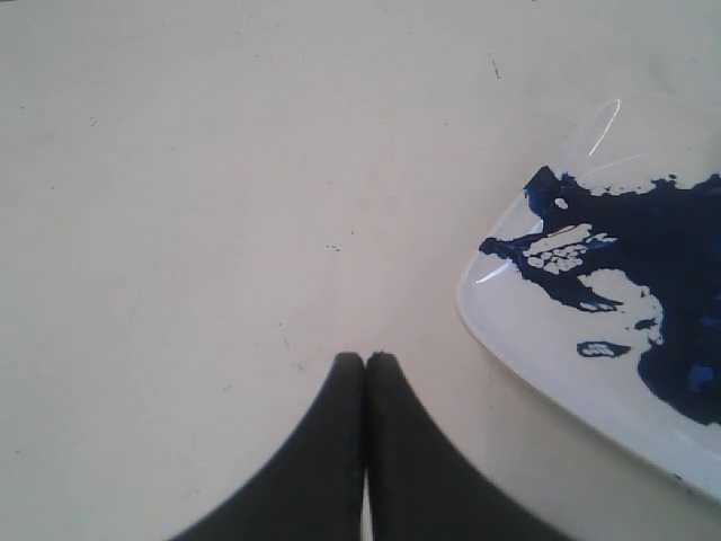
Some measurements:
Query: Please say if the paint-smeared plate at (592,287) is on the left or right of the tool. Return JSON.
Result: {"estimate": "right"}
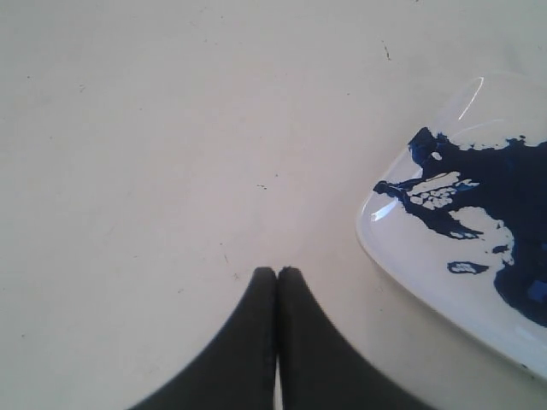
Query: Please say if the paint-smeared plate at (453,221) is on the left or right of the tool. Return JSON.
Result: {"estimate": "right"}
